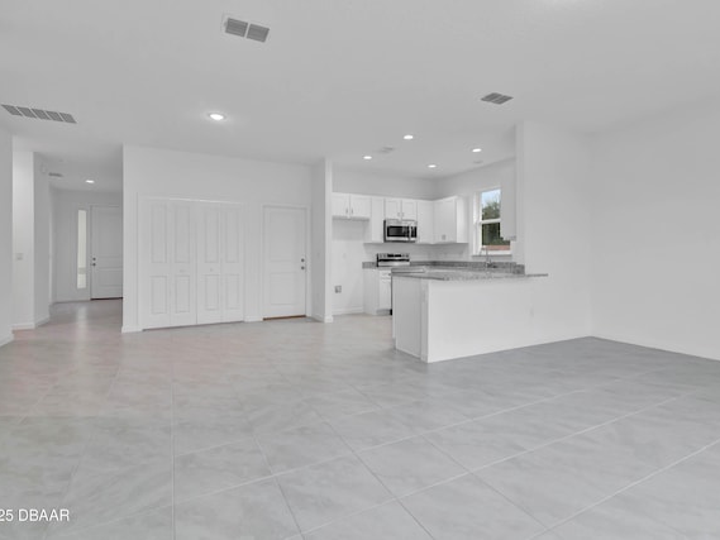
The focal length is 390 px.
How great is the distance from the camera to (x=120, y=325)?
6243 millimetres

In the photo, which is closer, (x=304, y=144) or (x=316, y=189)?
(x=304, y=144)

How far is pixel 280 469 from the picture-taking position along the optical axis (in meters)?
1.92

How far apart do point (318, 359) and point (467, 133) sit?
135 inches

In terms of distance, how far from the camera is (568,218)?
490 cm

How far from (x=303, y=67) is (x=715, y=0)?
2920 mm

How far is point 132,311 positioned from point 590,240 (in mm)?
6416

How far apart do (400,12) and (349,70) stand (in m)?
0.89

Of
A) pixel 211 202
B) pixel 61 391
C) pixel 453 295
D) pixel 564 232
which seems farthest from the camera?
pixel 211 202

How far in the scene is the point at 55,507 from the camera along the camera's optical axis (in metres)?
1.66

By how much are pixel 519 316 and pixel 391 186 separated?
4123 millimetres

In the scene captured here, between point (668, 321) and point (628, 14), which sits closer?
point (628, 14)

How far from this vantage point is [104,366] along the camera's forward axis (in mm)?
3864

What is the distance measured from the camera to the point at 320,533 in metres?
1.46

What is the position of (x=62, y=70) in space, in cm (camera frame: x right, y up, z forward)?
(-258, 174, 350)

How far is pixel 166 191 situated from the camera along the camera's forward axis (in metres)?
5.95

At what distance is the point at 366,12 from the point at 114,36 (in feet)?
6.18

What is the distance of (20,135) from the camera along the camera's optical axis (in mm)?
5370

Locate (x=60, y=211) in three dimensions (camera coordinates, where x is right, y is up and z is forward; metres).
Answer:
(-7.03, 1.37, 9.46)

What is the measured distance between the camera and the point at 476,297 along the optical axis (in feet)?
13.8

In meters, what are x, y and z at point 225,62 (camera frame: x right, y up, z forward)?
(-1.12, 1.74, 3.32)

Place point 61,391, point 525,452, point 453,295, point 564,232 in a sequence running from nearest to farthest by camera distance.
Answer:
point 525,452
point 61,391
point 453,295
point 564,232
